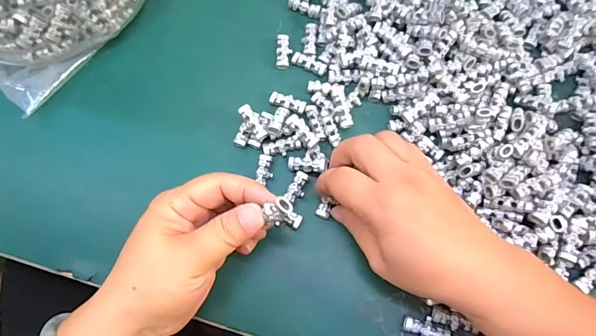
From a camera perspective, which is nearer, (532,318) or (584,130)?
(532,318)

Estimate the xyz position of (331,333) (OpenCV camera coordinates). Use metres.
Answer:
(0.023, 0.114, 0.276)

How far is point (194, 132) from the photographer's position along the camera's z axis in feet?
1.050

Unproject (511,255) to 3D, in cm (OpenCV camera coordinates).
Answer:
(12.3, 5.0, 23.6)

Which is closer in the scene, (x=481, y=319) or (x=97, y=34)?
(x=481, y=319)

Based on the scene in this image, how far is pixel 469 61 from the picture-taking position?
1.035 ft

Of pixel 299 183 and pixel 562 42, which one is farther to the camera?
pixel 562 42

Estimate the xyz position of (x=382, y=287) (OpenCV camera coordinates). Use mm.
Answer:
(60, 85, 287)

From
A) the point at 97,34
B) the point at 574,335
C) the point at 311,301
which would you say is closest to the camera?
the point at 574,335

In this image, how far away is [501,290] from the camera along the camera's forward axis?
0.727ft

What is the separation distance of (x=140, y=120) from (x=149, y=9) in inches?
4.42

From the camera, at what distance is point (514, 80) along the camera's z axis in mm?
321

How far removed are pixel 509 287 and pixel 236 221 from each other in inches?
6.14

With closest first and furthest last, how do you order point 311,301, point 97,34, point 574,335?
point 574,335
point 311,301
point 97,34

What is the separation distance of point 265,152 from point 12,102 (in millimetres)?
209

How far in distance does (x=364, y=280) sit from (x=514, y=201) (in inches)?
4.65

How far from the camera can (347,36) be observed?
328mm

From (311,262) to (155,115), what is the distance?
17.2 cm

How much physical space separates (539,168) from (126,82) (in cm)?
32.8

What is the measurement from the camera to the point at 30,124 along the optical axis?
12.15 inches

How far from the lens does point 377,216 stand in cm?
23.5

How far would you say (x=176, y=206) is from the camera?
235 mm

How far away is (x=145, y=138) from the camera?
315 mm
